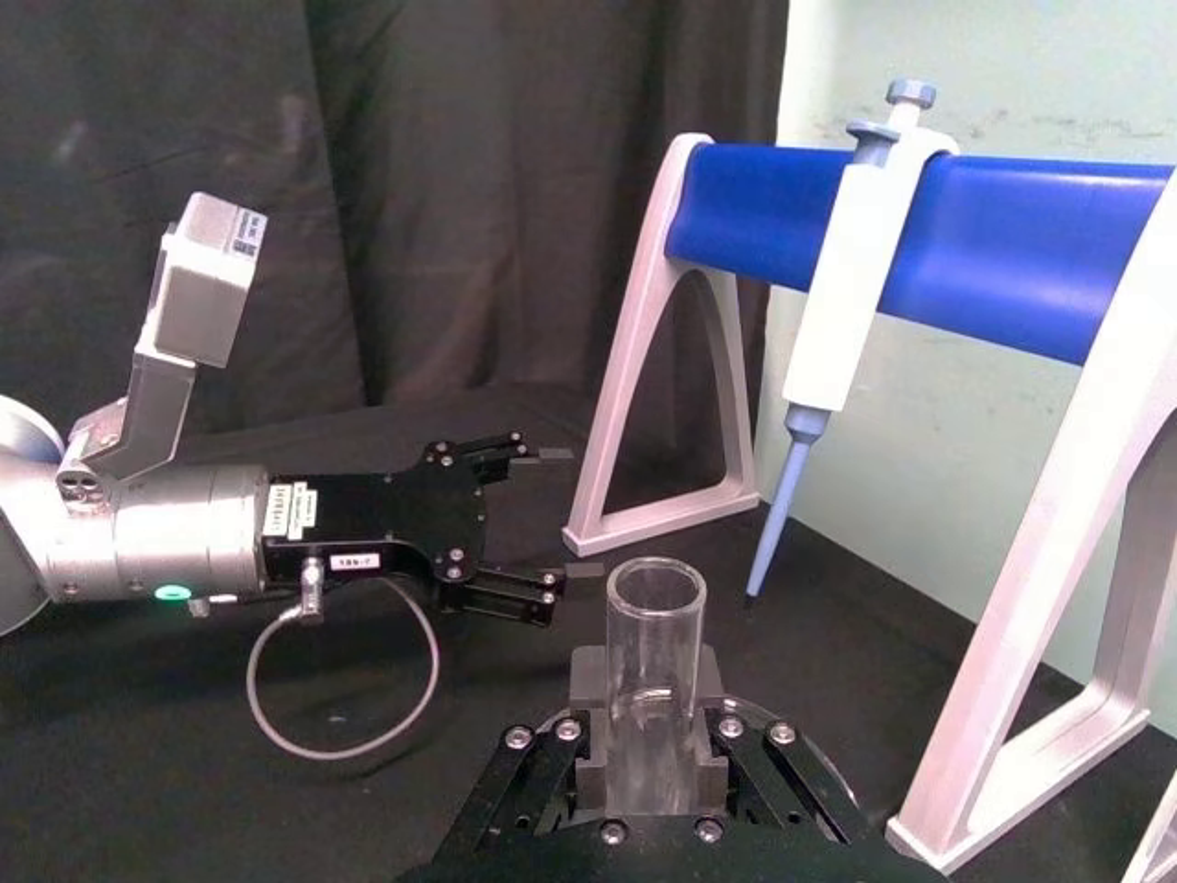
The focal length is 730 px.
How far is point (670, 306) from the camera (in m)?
0.908
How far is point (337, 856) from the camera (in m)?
0.303
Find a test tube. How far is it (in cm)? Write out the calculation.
Location: (655, 593)
Edges: (607, 686), (696, 686)
Size in pixels = 696 − 607 = 89 px
Physical size ≈ 1.7 cm
Depth = focal length × physical size / size in pixels = 730 × 1.7 / 89 = 13.9 cm
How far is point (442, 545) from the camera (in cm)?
32.5
